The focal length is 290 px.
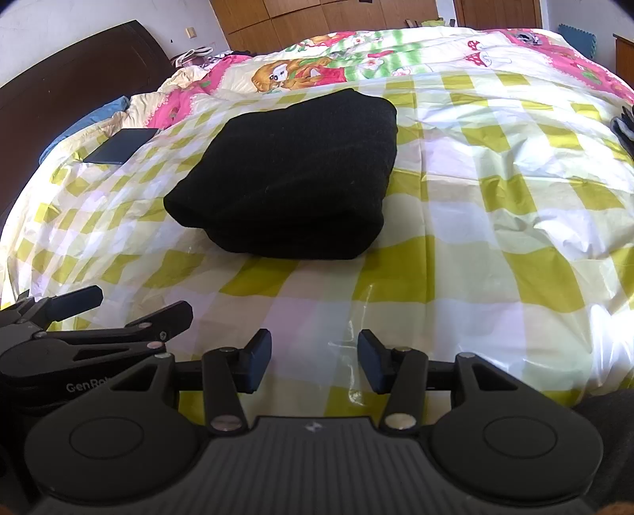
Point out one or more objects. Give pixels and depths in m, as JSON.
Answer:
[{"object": "pants", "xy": [301, 174], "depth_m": 0.217}]

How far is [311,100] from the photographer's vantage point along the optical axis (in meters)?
0.340

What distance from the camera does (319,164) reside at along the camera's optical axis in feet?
0.727

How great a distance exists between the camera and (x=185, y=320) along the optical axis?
167 millimetres

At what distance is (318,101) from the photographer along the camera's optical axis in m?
0.335

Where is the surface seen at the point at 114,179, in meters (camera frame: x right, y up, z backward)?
(-0.459, 0.195, -0.548)

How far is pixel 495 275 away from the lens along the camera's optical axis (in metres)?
0.165

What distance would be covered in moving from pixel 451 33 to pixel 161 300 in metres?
1.156

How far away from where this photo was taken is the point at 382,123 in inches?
10.93

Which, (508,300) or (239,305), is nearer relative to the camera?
(508,300)

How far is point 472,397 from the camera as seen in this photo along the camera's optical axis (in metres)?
0.060

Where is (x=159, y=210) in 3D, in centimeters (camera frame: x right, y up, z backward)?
(-22.1, 7.8, -38.0)

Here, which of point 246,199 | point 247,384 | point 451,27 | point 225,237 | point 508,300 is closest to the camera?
point 247,384

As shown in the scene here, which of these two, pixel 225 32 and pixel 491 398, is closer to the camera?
pixel 491 398

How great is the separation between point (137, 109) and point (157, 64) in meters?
0.622

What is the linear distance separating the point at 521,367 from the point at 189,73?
1.570 m

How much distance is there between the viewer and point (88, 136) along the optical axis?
2.161 feet

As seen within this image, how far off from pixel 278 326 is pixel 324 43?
1118 mm
